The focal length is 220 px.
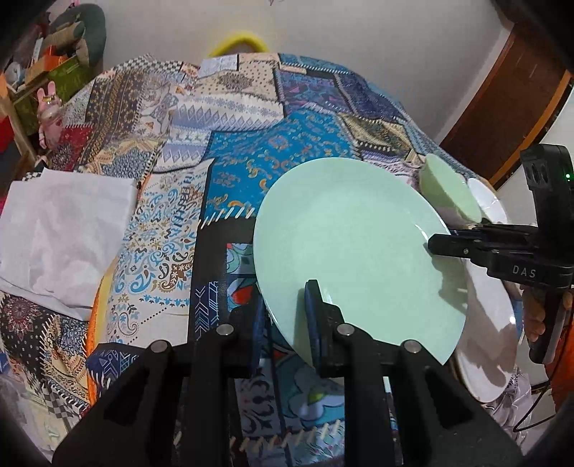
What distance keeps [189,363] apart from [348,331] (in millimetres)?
60

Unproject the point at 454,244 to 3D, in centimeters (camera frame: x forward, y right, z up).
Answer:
(14.6, 14.0, -1.1)

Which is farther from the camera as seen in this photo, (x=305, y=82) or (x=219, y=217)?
(x=305, y=82)

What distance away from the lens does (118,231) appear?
29.1 cm

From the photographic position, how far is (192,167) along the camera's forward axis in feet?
0.965

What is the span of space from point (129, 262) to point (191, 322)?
98mm

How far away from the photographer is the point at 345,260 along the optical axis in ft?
0.469

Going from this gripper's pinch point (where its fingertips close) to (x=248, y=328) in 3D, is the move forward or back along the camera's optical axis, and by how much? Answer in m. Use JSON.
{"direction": "back", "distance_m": 0.049}

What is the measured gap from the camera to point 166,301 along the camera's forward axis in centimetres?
16.4

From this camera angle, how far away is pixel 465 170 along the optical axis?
1.436 ft

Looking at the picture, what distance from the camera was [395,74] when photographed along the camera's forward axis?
4.033ft

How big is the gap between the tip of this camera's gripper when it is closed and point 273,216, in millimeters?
46

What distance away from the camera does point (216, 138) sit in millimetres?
366

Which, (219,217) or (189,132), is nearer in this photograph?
(219,217)

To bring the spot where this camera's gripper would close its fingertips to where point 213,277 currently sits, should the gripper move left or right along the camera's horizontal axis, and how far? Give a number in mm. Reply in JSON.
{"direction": "left", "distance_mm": 61}

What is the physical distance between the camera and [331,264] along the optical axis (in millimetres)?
138

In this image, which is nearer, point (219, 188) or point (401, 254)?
point (401, 254)

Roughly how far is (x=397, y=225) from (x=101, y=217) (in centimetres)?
43.1

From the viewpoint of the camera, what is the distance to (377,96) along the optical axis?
55.8cm

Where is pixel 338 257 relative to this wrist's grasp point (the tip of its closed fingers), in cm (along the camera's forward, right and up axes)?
(1.2, 3.4, 1.8)

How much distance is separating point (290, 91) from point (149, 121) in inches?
15.73

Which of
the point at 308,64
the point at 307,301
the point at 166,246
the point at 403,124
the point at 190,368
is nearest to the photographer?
the point at 190,368

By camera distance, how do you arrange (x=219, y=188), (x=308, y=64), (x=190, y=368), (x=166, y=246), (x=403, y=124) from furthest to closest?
(x=308, y=64)
(x=403, y=124)
(x=219, y=188)
(x=166, y=246)
(x=190, y=368)

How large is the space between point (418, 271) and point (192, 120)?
16.67 inches

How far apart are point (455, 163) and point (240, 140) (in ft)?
1.897

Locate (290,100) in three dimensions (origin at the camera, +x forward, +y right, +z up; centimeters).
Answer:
(47.6, 0.8, 32.4)

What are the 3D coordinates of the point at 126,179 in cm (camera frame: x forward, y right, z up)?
(31.8, -29.7, 9.6)
